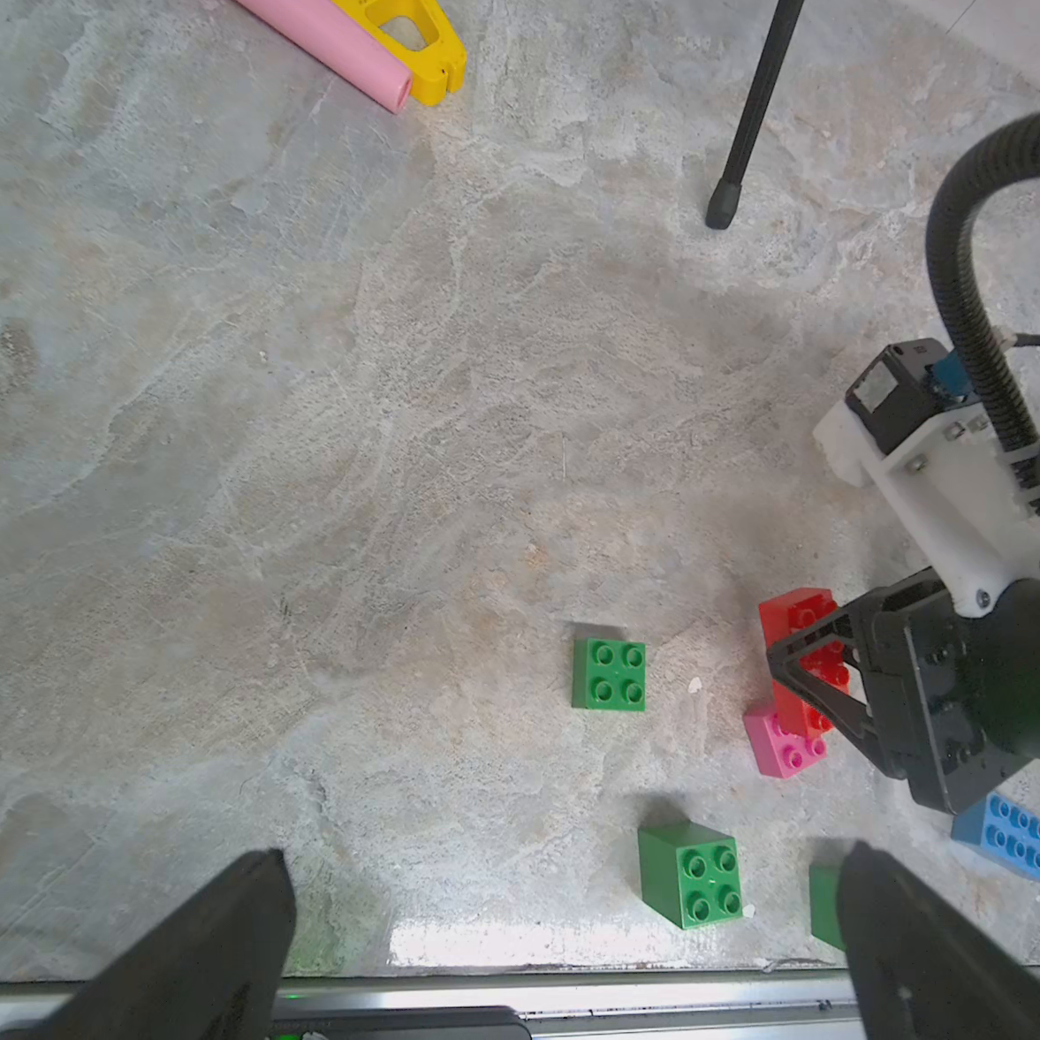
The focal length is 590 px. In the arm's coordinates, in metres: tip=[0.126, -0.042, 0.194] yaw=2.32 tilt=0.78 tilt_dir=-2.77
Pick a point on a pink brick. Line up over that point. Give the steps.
Pink brick: at (784, 744)
Going straight down, the gripper lands at: (421, 758)
Gap right in the image ~ 0.184 m
Gap up in the image ~ 0.001 m
Image right, in the arm's axes = (cos(yaw), sin(yaw)) = (cos(2.32), sin(2.32)) = (-0.681, 0.732)
Image up, in the arm's axes = (-sin(yaw), cos(yaw)) = (-0.732, -0.681)
Move = gap right * image right + gap up * image up = 0.184 * (-0.681, 0.732) + 0.001 * (-0.732, -0.681) = (-0.126, 0.134) m
Target = tip + move = (0.126, -0.042) + (-0.126, 0.134) = (0.000, 0.092) m
Length of the move = sqrt((-0.126)**2 + 0.134**2) = 0.184 m
Lined up before moving (within 0.02 m)? 0.184 >= 0.02, so no
